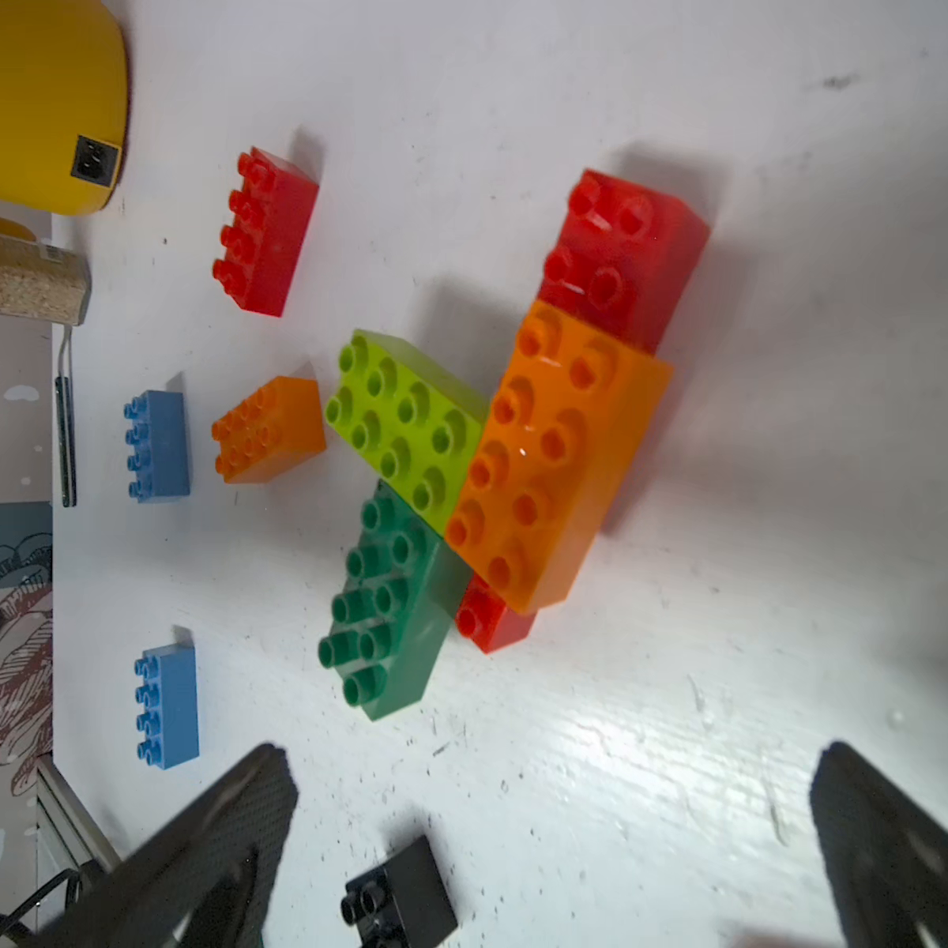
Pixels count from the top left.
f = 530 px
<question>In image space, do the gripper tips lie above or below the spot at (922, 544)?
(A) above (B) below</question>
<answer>B</answer>
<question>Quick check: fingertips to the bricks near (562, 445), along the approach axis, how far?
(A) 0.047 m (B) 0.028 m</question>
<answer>A</answer>
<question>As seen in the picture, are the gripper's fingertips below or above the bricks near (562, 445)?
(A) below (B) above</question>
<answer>A</answer>
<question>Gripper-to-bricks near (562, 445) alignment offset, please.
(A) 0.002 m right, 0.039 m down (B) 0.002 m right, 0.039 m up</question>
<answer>B</answer>
